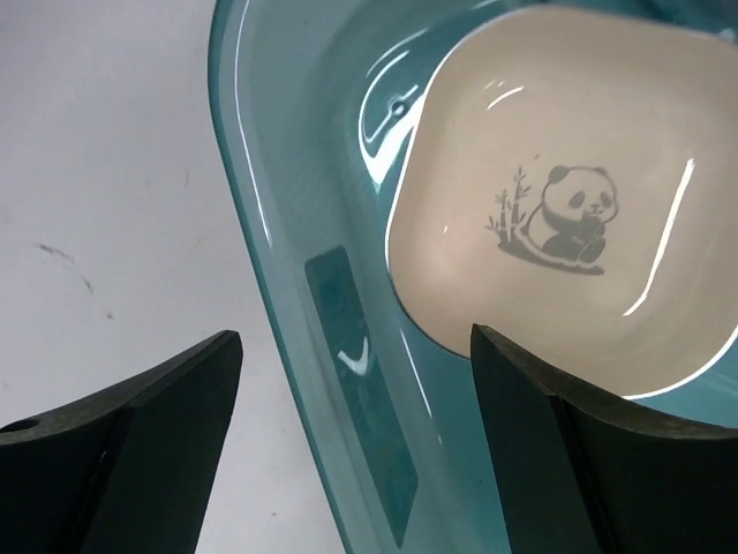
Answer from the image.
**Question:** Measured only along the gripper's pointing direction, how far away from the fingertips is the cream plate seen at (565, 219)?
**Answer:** 8.5 cm

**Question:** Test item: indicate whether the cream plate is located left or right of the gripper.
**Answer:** right

